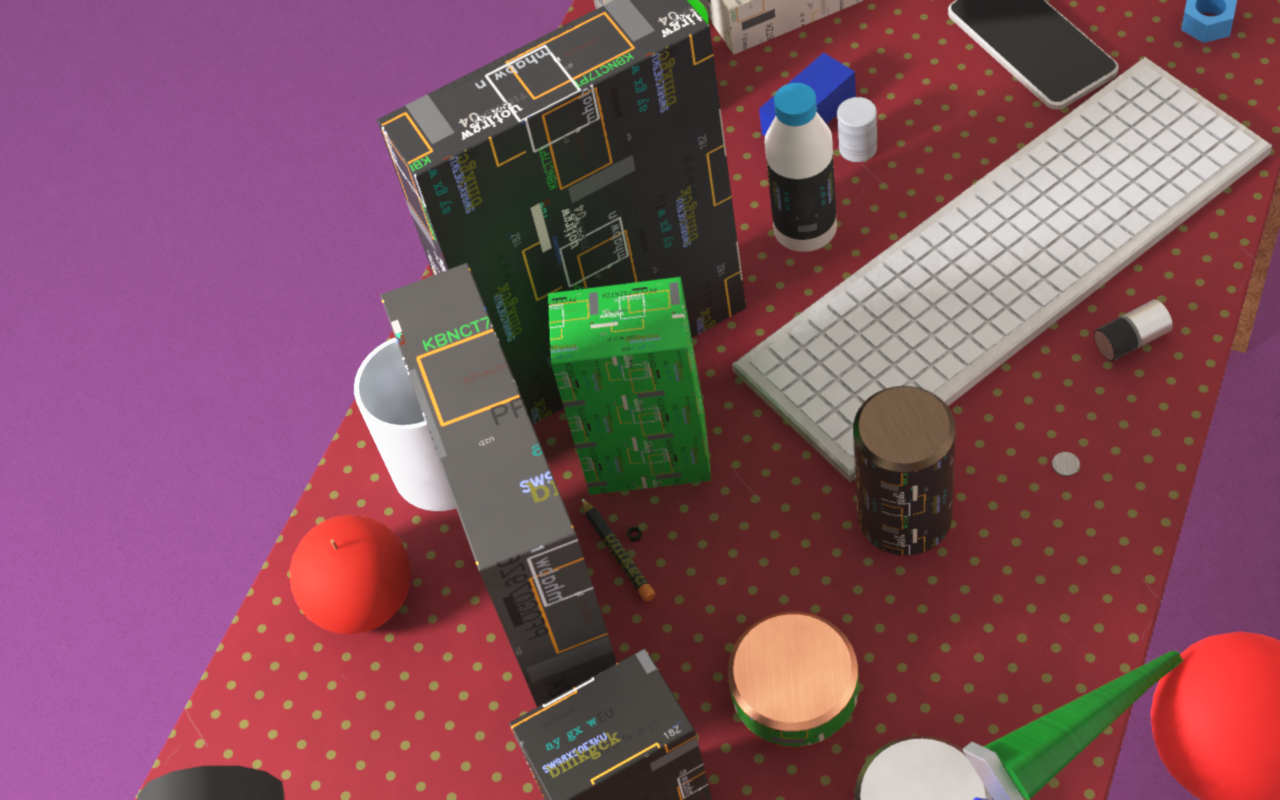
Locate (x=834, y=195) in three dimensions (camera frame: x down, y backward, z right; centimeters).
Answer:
(-15.6, -139.7, 14.8)

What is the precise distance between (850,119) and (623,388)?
1.150ft

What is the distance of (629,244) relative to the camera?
1.269 m

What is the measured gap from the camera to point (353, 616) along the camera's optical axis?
1242 millimetres

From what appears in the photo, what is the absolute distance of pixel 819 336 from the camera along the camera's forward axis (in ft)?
4.471

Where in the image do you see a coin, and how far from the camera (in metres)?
(1065, 464), 1.292 metres

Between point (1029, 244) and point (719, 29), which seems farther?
point (719, 29)

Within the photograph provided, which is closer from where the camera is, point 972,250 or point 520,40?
point 972,250

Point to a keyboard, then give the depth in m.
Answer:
(1004, 257), 1.377 m

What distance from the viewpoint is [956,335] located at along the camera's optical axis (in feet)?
4.411

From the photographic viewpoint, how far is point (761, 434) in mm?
1339

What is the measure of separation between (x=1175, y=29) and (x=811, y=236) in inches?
14.41

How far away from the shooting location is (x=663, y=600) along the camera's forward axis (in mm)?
1276

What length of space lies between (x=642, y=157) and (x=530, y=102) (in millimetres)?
106

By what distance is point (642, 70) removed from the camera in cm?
114.6

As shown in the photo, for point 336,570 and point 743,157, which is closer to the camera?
point 336,570

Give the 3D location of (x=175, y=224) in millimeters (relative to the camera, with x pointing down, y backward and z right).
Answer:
(-259, -2707, -686)

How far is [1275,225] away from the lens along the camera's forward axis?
84.39 inches

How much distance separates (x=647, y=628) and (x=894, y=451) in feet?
0.722
